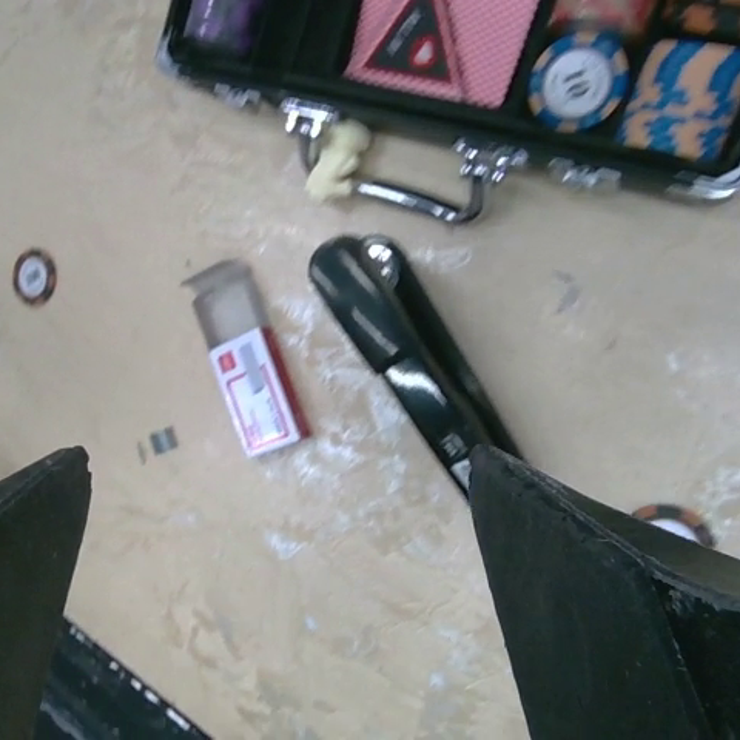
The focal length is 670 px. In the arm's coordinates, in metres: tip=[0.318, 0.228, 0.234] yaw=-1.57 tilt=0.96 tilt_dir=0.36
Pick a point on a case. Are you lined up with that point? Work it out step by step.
Case: at (284, 65)
Spot straight below the gripper: (449, 458)
Error right in the picture: about -0.080 m
Error up in the picture: about 0.203 m
Picture right, in the arm's axes = (cos(yaw), sin(yaw)) = (cos(-1.57), sin(-1.57)) = (0.001, -1.000)
Picture up, in the arm's axes = (-sin(yaw), cos(yaw)) = (1.000, 0.001)
Move = error right * picture right + error up * picture up = -0.080 * (0.001, -1.000) + 0.203 * (1.000, 0.001) = (0.203, 0.080) m
Target = tip + move = (0.318, 0.228) + (0.203, 0.080) = (0.521, 0.308) m
Distance to move = sqrt(0.203^2 + 0.080^2) = 0.218 m
Lined up (within 0.02 m)? 0.218 >= 0.02, so no
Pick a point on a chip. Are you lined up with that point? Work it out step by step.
Chip: at (578, 73)
Spot straight below the gripper: (449, 458)
Error right in the picture: about 0.060 m
Error up in the picture: about 0.167 m
Picture right, in the arm's axes = (cos(yaw), sin(yaw)) = (cos(-1.57), sin(-1.57)) = (0.001, -1.000)
Picture up, in the arm's axes = (-sin(yaw), cos(yaw)) = (1.000, 0.001)
Move = error right * picture right + error up * picture up = 0.060 * (0.001, -1.000) + 0.167 * (1.000, 0.001) = (0.167, -0.060) m
Target = tip + move = (0.318, 0.228) + (0.167, -0.060) = (0.485, 0.168) m
Distance to move = sqrt(0.167^2 + (-0.060)^2) = 0.177 m
Lined up (within 0.02 m)? 0.177 >= 0.02, so no
